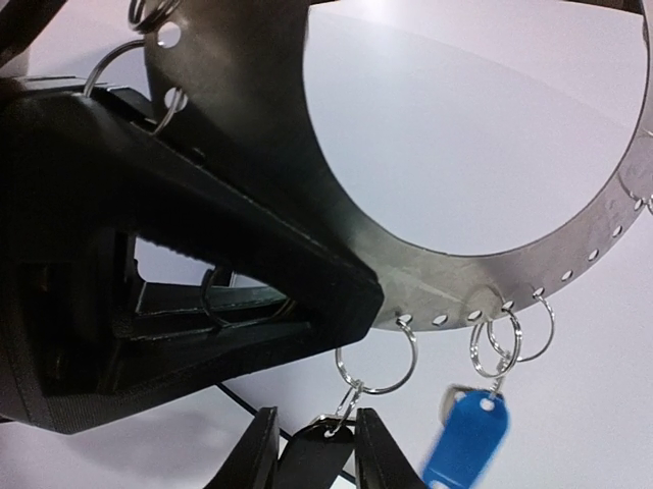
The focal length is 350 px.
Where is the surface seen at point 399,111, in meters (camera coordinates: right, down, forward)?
(0.149, -0.243, 0.592)

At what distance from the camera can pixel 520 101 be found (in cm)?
46.0

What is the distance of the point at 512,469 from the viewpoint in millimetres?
413

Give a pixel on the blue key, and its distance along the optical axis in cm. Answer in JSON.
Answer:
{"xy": [464, 439], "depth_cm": 9.4}

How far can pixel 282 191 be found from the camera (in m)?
0.068

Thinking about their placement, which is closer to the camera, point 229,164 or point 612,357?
point 229,164

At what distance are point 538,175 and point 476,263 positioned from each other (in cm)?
47.2

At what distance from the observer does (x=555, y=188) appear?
1.405 feet

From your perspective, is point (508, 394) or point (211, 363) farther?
point (508, 394)

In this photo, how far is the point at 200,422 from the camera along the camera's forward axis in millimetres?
603

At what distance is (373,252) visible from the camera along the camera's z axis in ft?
0.266

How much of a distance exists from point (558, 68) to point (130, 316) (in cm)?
62.8

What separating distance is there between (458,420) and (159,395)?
0.088 meters

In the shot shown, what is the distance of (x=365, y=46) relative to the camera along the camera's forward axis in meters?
0.641

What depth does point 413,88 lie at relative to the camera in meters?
0.575

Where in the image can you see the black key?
[316, 438]

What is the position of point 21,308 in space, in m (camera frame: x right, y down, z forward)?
(-0.045, 0.010, 0.040)

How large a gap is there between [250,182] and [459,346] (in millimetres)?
518

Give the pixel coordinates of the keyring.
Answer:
(480,369)

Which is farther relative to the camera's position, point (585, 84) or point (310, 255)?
point (585, 84)
